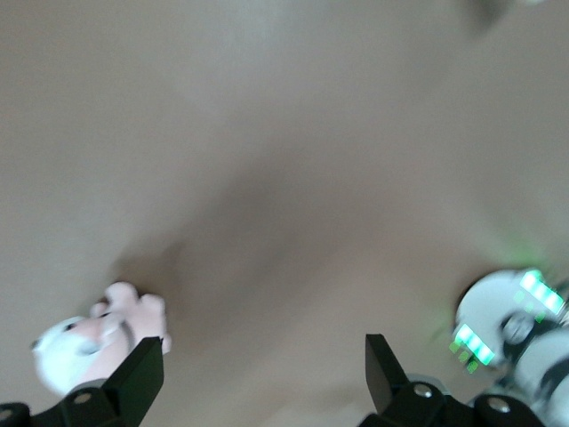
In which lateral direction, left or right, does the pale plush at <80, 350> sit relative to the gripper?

left

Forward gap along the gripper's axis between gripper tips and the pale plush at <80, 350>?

26.2 cm

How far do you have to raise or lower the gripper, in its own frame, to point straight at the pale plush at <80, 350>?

down: 14.6 cm

